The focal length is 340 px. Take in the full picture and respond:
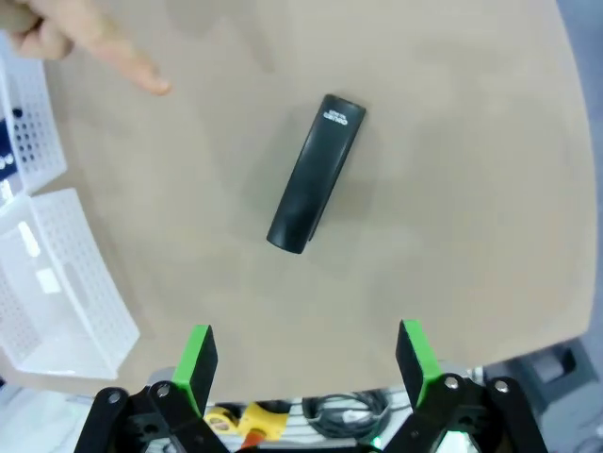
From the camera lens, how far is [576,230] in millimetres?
245

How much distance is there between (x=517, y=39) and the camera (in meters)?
0.20

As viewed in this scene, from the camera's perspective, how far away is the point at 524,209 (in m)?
0.25

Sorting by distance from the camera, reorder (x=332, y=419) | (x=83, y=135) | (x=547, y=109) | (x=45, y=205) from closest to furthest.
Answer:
(x=547, y=109) < (x=45, y=205) < (x=83, y=135) < (x=332, y=419)

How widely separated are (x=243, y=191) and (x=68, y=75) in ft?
0.80

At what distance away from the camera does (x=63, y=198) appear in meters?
0.30

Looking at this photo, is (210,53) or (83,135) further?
(83,135)

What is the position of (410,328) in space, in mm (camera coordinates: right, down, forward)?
(42, 37, 125)

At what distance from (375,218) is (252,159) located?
0.11 m

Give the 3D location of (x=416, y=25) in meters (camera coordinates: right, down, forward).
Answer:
(0.088, -0.160, 0.219)

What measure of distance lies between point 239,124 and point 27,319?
1.617 ft

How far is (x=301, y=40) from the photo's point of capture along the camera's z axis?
0.24 meters

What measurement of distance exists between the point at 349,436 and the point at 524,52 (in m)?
0.59

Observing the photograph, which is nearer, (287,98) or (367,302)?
(287,98)

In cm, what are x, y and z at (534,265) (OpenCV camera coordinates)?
(21.6, 3.0, 26.5)

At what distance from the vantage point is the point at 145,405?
0.286ft

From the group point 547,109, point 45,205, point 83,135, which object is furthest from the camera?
point 83,135

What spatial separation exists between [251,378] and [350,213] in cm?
22.7

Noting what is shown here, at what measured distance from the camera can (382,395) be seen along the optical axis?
467 millimetres

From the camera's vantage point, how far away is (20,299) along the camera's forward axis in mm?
417

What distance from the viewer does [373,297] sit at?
30.4cm

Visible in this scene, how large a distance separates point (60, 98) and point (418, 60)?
0.36 meters
